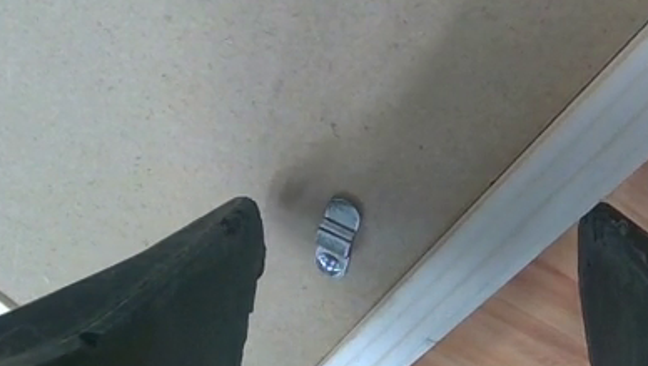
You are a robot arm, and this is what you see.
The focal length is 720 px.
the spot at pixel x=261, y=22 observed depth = 6.0 inches
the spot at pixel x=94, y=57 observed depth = 6.9 inches
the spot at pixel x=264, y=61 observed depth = 6.1 inches
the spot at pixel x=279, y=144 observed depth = 6.5 inches
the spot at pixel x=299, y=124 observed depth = 6.3 inches
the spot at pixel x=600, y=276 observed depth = 4.6 inches
